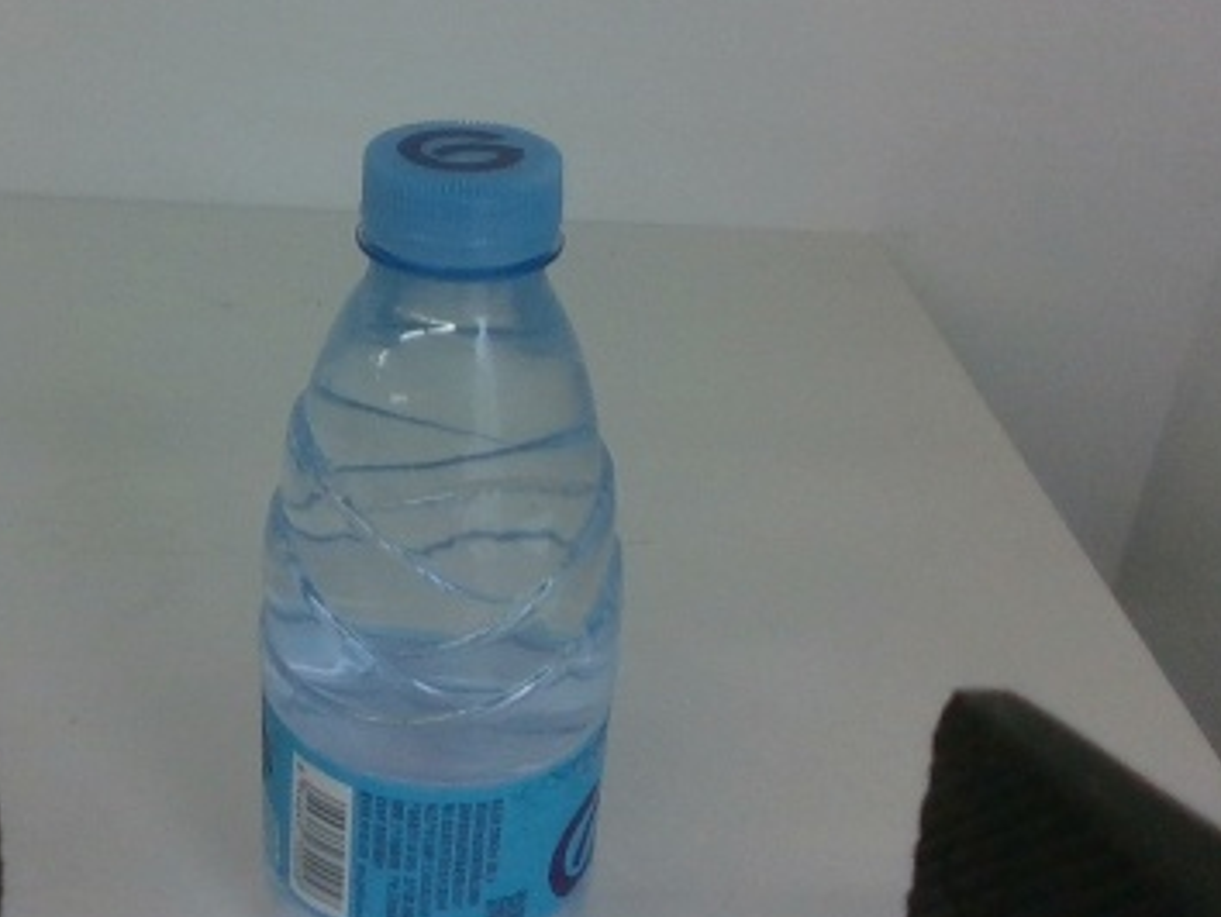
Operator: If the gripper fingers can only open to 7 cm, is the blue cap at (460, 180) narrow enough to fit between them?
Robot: yes
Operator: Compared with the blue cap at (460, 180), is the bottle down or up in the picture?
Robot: down
